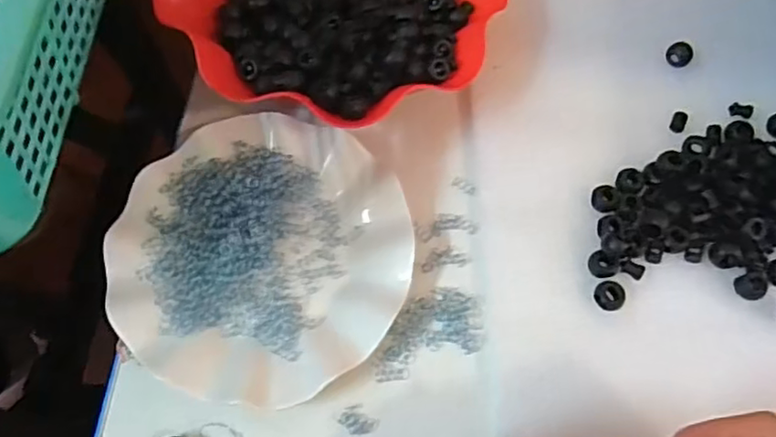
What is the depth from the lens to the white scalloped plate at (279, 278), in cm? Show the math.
Opposite edges: (103, 260), (413, 260)
Actual span parallel to the image plane ≈ 19.2 cm
Span in pixels = 413 − 103 = 310 px
Focal length ≈ 610 px
Depth = focal length × actual span / span in pixels = 610 × 19.2 / 310 = 37.8 cm
